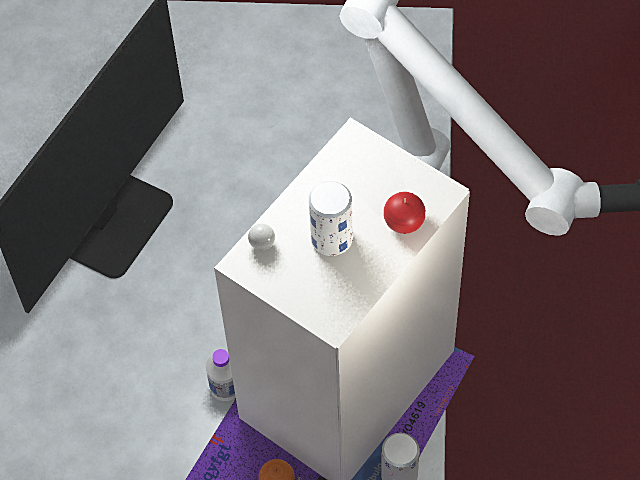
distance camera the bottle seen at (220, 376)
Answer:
About 9.6 ft
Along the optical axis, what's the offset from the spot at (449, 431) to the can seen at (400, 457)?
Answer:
About -3.7 ft
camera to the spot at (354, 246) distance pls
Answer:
About 8.2 ft
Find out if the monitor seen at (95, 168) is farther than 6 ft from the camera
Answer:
Yes
